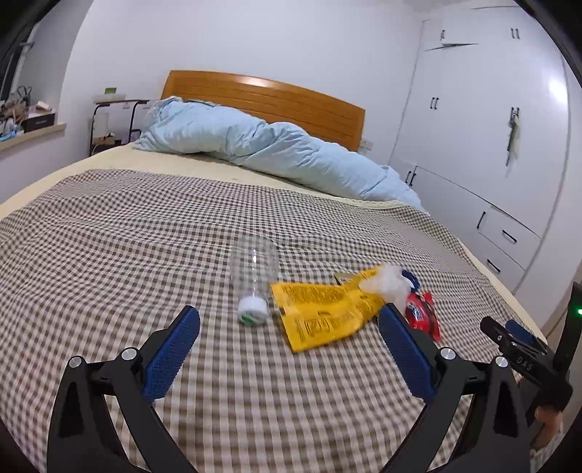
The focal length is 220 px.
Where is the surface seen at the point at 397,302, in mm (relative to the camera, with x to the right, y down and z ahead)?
(156, 82, 283)

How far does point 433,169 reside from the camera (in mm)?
1435

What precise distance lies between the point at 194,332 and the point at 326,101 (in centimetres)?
201.1

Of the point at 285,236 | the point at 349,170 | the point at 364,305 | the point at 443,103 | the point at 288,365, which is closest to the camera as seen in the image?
the point at 288,365

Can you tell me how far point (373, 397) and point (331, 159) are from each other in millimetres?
812

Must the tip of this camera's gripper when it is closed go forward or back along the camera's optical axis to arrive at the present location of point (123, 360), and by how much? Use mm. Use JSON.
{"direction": "back", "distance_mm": 72}

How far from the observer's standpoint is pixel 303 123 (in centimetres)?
168.6

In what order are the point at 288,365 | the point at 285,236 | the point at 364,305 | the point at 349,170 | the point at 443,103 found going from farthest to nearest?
the point at 443,103
the point at 349,170
the point at 285,236
the point at 364,305
the point at 288,365

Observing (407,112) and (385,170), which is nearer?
(385,170)

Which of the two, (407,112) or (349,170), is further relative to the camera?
(407,112)

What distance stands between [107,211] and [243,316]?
0.365 m

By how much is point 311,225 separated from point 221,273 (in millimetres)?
287

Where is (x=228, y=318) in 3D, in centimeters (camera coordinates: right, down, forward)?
(-6.5, 8.2, 23.1)

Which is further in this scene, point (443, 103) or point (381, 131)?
point (381, 131)

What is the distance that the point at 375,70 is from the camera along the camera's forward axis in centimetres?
152.8

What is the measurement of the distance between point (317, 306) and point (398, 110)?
232.7 centimetres

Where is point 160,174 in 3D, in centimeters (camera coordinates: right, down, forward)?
(-41.1, -22.6, 61.2)

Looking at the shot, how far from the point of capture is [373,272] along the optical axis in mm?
315

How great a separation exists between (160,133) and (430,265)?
124.8 cm

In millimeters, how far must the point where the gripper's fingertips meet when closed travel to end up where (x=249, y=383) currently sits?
102

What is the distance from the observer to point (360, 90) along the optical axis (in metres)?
1.627

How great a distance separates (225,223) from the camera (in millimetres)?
429

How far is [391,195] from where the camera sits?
84.7cm

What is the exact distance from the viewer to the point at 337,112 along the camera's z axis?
5.498 feet

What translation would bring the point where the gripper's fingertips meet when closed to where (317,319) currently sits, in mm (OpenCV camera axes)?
(33, 48, 105)

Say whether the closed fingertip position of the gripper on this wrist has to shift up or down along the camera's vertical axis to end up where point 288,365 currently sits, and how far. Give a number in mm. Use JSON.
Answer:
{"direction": "down", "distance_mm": 84}

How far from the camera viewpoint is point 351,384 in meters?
0.188
